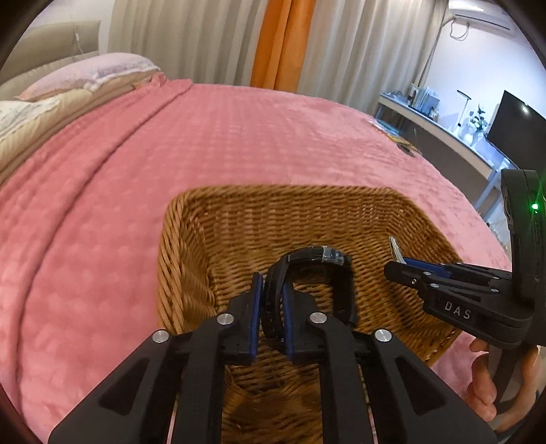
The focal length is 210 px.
> How much distance separates the camera from the point at x=210, y=218, in cm? Reply in plain English.
Relative to the camera, the point at x=210, y=218 sits at a depth of 17.8 cm.
> From where this photo was taken, how far away is the pink blanket near x=239, y=143, in cm? Reply in plain English.
Along the camera's viewing axis, the pink blanket near x=239, y=143 is 38.7 cm out.
> depth check: the point at x=159, y=165 beyond the point at x=117, y=110? Reply YES or NO.
NO
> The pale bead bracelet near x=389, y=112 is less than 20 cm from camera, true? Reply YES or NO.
I can't tell, because I don't see any pale bead bracelet.
